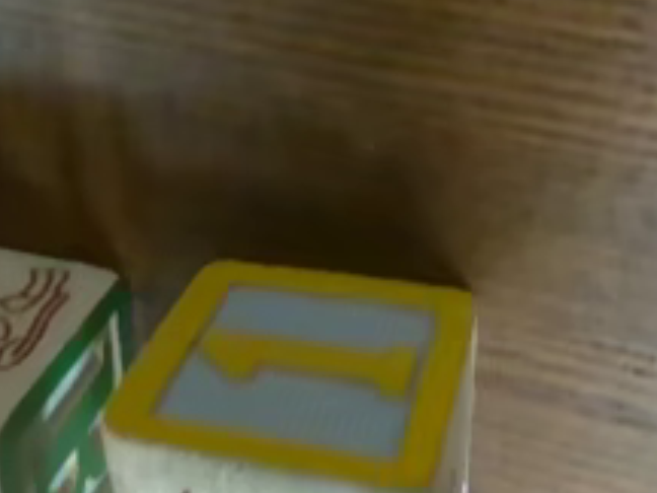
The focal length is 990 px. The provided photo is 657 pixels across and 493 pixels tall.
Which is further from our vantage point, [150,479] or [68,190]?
[68,190]

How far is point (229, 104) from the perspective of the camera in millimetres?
100

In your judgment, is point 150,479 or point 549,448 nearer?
point 150,479

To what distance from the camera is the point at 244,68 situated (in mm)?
98

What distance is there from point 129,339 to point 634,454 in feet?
0.191

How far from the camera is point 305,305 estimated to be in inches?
3.94

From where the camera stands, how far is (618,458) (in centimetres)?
11.1

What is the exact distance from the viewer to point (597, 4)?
0.284 ft

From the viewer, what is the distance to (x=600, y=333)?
0.103m

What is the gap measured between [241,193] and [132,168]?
13mm

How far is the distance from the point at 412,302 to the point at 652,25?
3.5cm

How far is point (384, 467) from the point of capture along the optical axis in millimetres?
83

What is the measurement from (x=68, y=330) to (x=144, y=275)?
0.043 ft

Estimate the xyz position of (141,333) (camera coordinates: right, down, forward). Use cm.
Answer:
(-2.3, 1.0, 11.9)

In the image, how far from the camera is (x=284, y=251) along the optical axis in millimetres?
108

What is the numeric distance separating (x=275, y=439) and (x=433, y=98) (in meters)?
0.035

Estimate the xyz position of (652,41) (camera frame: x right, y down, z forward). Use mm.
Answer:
(28, -18, 87)

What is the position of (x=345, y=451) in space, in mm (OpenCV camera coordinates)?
(1, 17, 84)

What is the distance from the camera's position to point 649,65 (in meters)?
0.088

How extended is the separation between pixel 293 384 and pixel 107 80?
0.038 meters
